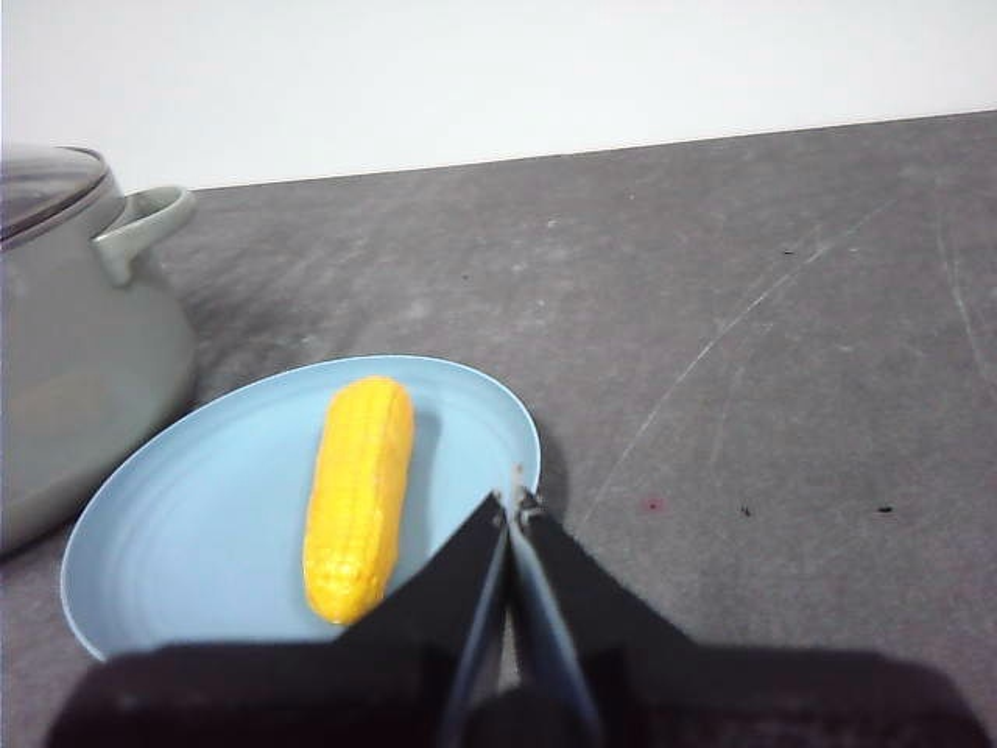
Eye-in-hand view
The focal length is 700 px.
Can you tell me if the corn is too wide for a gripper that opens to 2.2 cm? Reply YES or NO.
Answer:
YES
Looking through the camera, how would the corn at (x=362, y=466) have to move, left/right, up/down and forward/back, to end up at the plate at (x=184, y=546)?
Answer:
left 8.2 cm, down 3.7 cm, forward 2.0 cm
